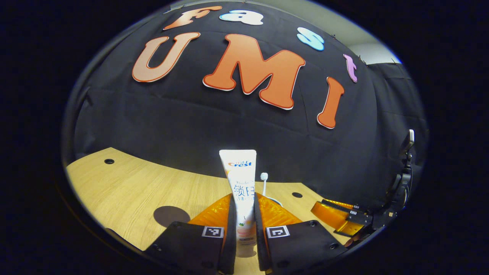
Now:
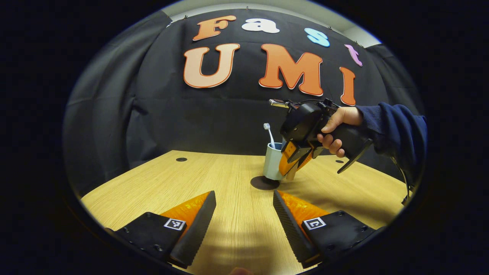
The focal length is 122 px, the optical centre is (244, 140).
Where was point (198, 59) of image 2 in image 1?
[153, 48]
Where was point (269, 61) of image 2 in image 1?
[227, 54]
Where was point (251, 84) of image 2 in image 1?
[195, 83]
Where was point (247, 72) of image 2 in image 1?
[194, 67]
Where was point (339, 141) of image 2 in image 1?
moved
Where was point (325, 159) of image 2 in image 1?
[278, 192]
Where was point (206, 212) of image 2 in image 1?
on the gripper
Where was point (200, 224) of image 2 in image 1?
on the gripper
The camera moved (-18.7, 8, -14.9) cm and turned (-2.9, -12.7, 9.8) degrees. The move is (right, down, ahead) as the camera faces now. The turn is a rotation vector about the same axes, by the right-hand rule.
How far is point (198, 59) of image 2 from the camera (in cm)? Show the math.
In image 1: (153, 48)
Lens distortion: too large to triangulate
Estimated depth ≈ 50.3 cm
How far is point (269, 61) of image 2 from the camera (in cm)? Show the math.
In image 1: (227, 54)
Lens distortion: too large to triangulate
Estimated depth ≈ 51.8 cm
